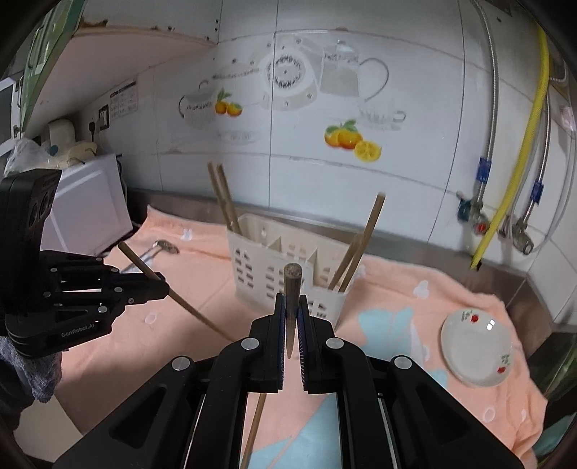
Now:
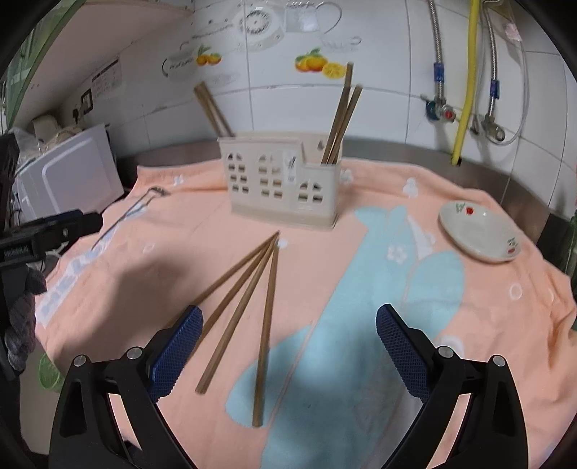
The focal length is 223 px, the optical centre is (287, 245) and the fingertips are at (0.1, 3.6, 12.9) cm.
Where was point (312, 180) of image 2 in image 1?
[318, 301]
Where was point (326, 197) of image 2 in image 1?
[329, 316]
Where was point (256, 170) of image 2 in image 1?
[263, 275]
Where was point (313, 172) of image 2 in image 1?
[320, 294]
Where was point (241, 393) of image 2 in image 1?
out of view
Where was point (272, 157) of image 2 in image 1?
[281, 272]
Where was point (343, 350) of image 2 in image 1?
[311, 464]
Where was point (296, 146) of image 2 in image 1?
[307, 265]
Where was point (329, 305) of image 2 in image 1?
[310, 423]
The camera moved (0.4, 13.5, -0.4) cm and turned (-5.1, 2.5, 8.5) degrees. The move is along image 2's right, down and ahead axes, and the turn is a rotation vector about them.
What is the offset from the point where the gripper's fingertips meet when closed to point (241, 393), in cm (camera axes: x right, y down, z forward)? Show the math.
Same point in image 1: out of view, so can't triangulate
Depth ≈ 16.6 cm
Right of the camera ≈ -4.2 cm
Down from the camera ≈ 13.5 cm
Offset = (right, down, depth) - fingertips = (-4.2, 13.5, 16.6) - (0.1, 3.6, 12.9) = (-4.3, 9.9, 3.7) cm
Between the fingers? no
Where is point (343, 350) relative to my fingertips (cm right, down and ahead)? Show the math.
Same point in image 1: (311, 464)
Lens distortion: too large to triangulate
Depth ≈ 19.6 cm
Right of the camera ≈ 5.5 cm
Down from the camera ≈ 10.3 cm
Offset = (right, down, depth) - fingertips = (5.5, 10.3, 19.6) - (0.1, 3.6, 12.9) = (5.4, 6.7, 6.7) cm
Between the fingers? no
